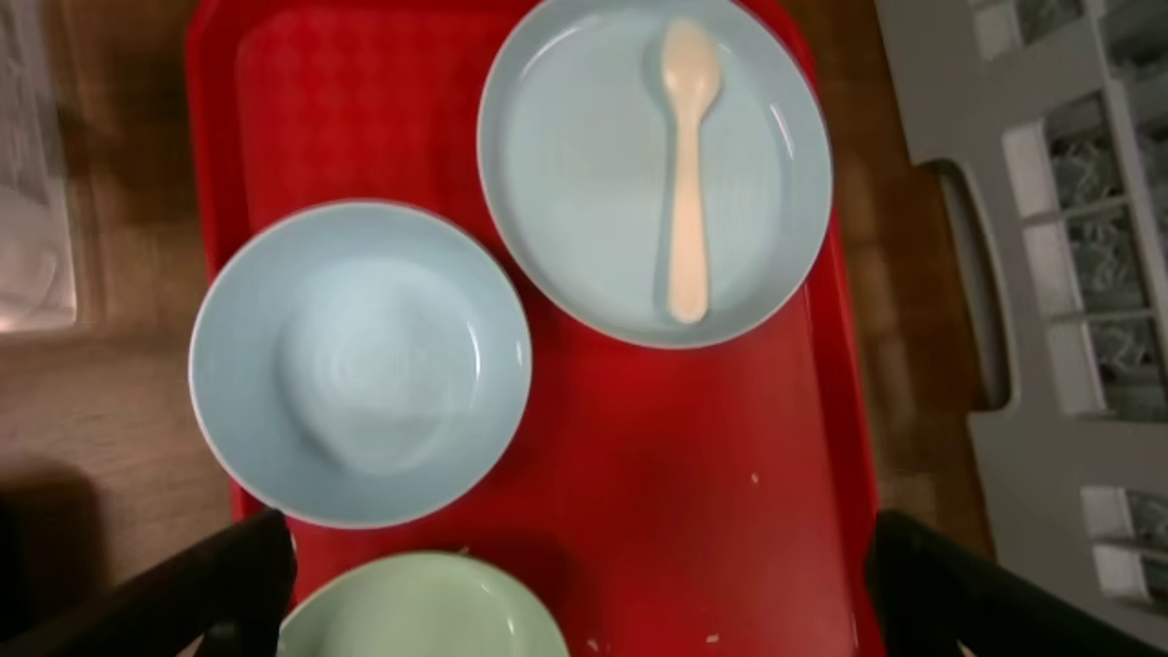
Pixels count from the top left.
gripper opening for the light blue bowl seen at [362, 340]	11.9 cm.
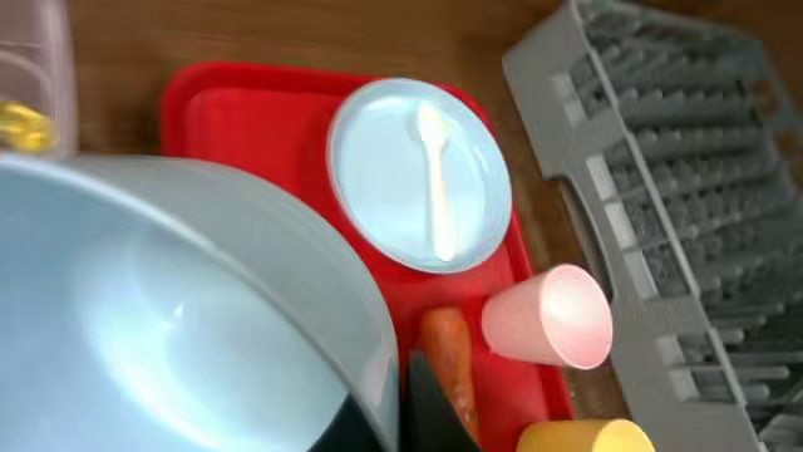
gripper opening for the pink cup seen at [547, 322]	9.9 cm.
